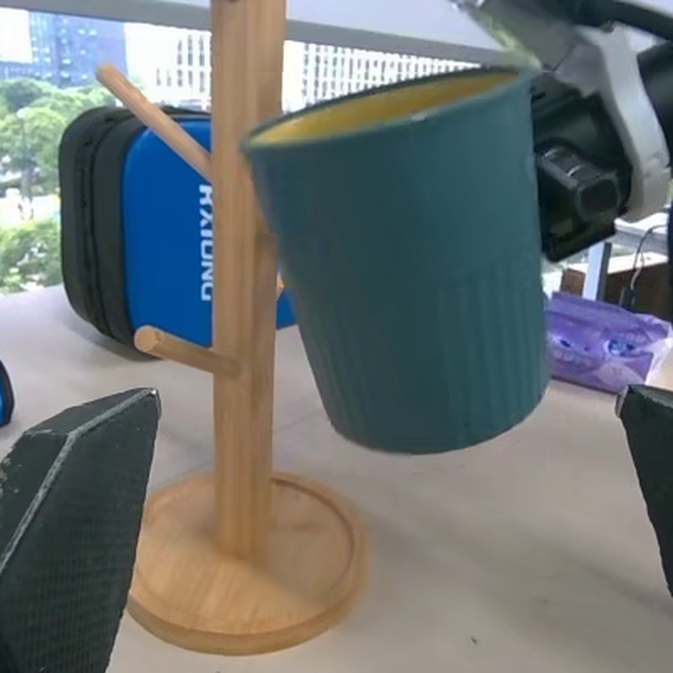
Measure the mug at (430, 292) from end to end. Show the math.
Real size ≈ 12.5 cm
Edges: (380, 88), (469, 446)
Size in pixels = sqrt((469 - 380)^2 + (446 - 88)^2) = 369 px
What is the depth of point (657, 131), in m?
0.247
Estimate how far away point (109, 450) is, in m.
0.083
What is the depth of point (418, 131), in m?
0.160
